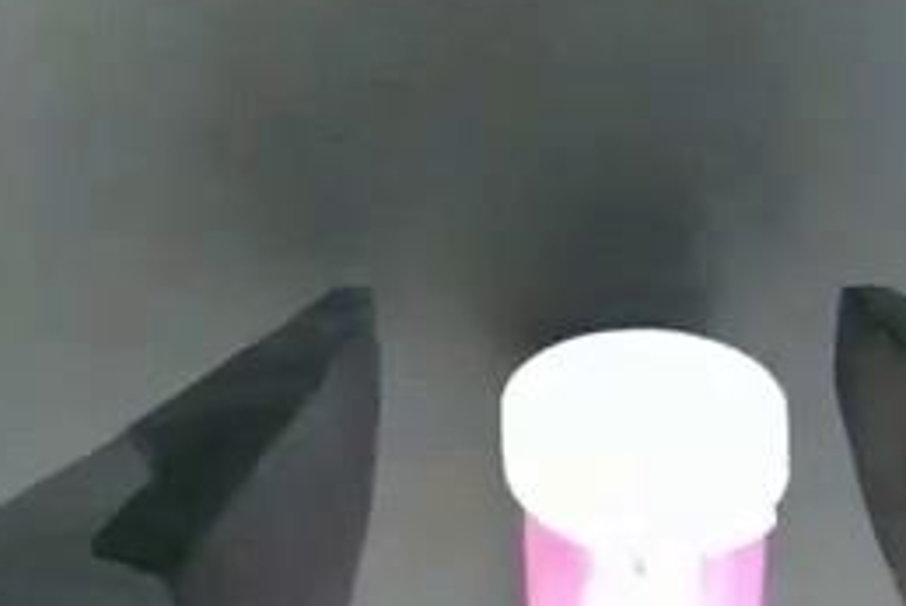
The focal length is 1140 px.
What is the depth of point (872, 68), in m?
0.11
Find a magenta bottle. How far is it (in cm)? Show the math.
Location: (641, 551)
Edges: (526, 546), (764, 546)
Apparent size = 764 - 526 = 238 px
Real size: about 2.0 cm
Depth = focal length * real size / apparent size = 1140 * 2.0 / 238 = 9.6 cm
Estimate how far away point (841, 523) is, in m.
0.13
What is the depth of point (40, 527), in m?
0.06
